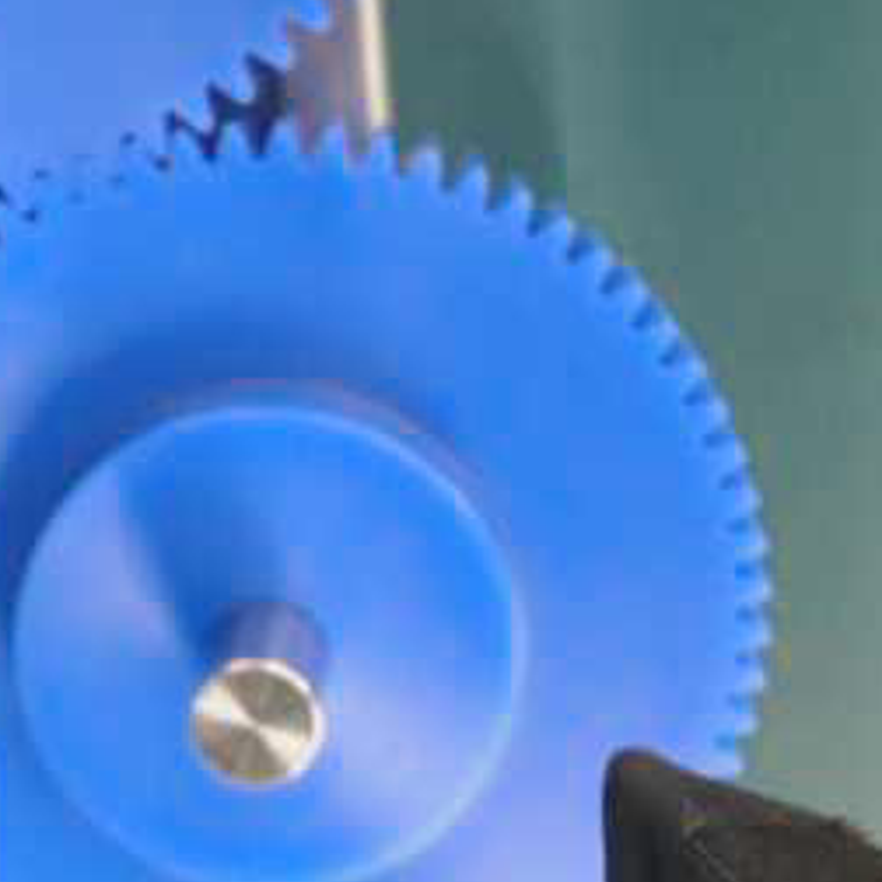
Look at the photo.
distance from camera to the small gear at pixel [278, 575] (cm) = 22.2
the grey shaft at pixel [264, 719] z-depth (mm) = 207
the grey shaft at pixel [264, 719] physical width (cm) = 1.1
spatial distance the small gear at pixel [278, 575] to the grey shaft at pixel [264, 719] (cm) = 2.1
